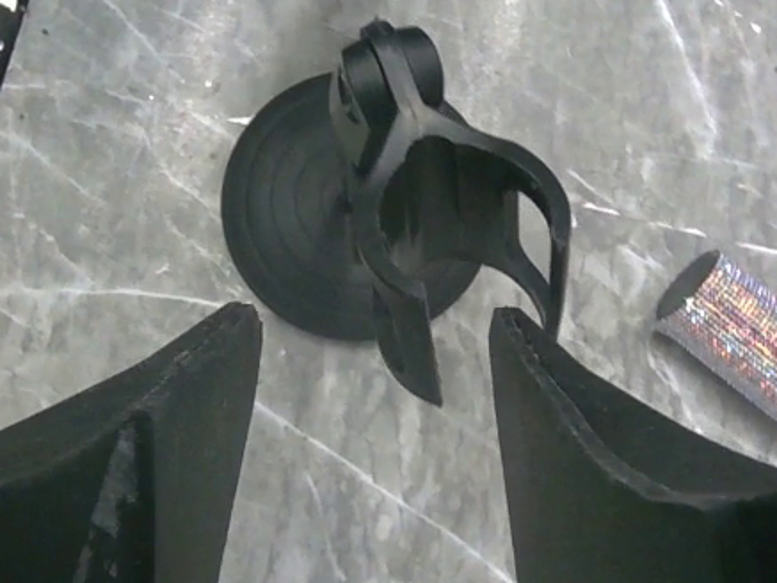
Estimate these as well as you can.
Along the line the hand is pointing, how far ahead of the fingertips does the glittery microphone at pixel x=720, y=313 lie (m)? 0.088
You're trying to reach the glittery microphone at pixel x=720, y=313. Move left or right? right
